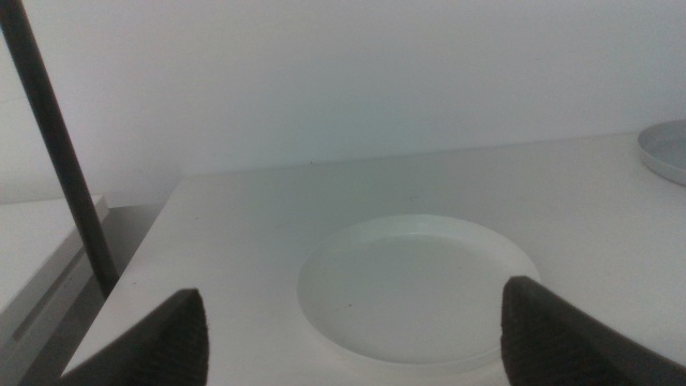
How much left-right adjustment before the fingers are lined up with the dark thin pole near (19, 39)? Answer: 0.240 meters left
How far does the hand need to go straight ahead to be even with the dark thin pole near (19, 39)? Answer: 0.277 meters
